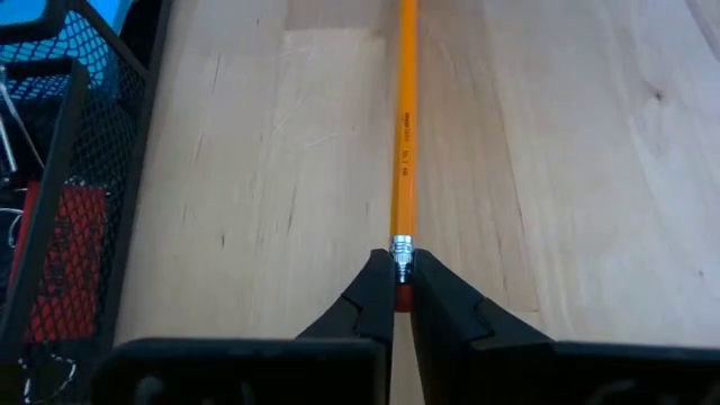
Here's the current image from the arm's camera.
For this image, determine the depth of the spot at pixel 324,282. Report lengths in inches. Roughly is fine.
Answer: Looks like 5 inches.
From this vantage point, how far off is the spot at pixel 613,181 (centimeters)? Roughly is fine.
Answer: Close to 14 centimeters.
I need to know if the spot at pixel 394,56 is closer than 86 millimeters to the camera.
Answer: Nope.
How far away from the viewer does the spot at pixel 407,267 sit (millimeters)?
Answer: It's 95 millimeters away.
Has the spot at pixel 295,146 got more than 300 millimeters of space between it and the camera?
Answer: Nope.
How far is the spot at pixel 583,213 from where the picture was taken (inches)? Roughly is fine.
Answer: Approximately 5 inches.
